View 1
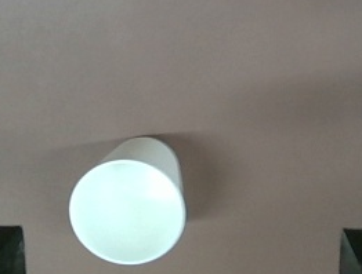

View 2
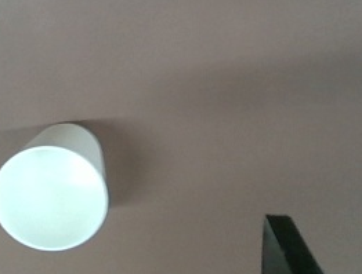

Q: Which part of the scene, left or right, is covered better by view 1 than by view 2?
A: left
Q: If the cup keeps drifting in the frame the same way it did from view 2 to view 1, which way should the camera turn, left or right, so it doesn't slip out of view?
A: right
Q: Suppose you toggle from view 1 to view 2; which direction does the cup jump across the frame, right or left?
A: left
